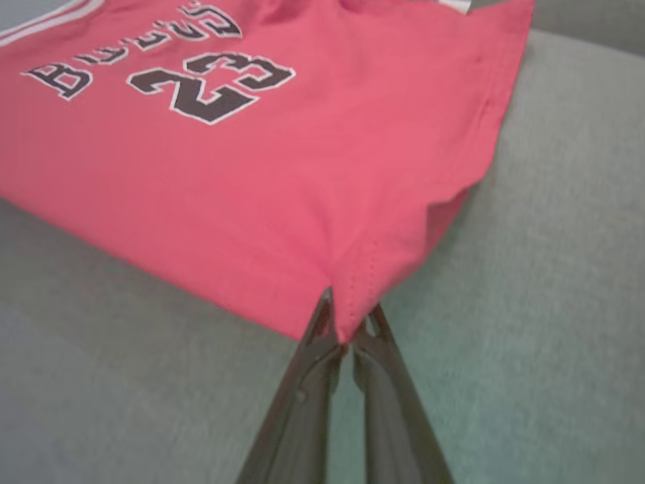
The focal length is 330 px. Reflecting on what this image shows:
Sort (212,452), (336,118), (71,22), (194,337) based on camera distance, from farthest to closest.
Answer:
1. (71,22)
2. (336,118)
3. (194,337)
4. (212,452)

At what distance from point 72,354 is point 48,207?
0.085 m

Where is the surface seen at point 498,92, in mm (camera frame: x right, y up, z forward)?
(118, 100, 221)

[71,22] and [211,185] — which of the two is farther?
[71,22]

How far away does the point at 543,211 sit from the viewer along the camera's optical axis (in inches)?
7.18

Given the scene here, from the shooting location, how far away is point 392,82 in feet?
0.740

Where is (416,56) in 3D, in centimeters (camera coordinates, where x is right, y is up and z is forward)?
(6.7, 13.2, 24.2)

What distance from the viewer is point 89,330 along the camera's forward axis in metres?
0.196

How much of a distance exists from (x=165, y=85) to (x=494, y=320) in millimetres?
246

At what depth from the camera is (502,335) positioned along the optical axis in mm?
156

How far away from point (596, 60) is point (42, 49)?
423 millimetres

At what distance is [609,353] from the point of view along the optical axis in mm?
146

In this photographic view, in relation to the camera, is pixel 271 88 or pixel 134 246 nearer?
pixel 134 246

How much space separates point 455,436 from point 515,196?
0.136 m

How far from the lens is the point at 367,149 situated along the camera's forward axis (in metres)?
0.189

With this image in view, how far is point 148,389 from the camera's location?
0.577ft

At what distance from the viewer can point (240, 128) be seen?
204 mm

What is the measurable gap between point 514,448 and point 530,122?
197mm

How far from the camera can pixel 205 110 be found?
213 millimetres

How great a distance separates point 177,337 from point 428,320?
0.136 meters

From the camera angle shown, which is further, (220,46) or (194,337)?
(220,46)

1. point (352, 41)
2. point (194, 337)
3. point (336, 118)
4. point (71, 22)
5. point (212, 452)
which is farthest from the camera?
point (71, 22)

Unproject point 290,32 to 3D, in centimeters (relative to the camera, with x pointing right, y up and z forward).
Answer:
(-2.4, 16.1, 26.9)
